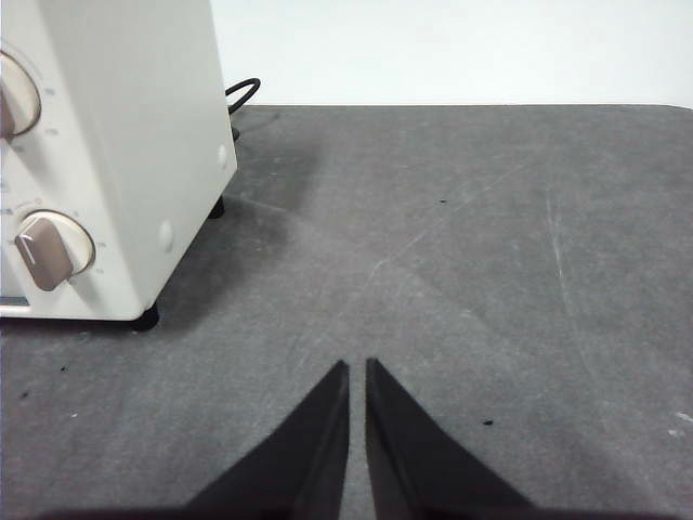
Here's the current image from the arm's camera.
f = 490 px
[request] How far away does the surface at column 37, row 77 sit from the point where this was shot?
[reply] 19.9 centimeters
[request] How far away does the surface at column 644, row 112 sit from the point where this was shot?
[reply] 64.7 centimeters
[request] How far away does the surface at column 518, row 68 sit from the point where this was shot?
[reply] 64.7 centimeters
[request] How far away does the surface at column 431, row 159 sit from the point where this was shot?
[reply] 52.4 centimeters
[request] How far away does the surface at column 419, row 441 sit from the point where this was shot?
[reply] 8.1 centimeters
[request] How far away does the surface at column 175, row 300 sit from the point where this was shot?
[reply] 32.7 centimeters
